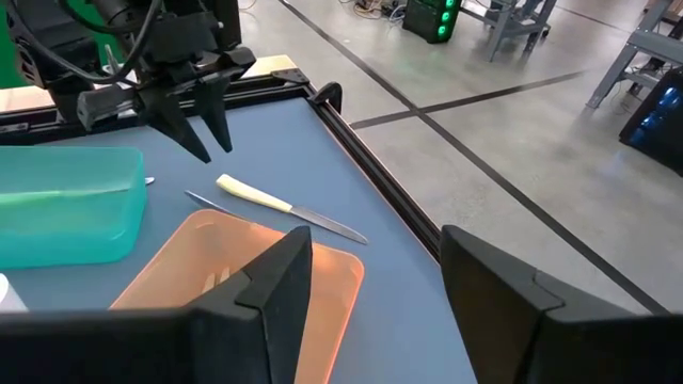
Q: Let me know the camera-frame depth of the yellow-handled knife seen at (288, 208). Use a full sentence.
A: Along the camera's viewing axis, the yellow-handled knife seen at (288, 208) is 46 cm out.
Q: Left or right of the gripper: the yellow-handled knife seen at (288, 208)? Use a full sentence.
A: For alignment with the yellow-handled knife seen at (288, 208), the direction of travel is left.
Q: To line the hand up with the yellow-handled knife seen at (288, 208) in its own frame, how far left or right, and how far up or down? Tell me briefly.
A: Shift 8 cm left and 13 cm down.
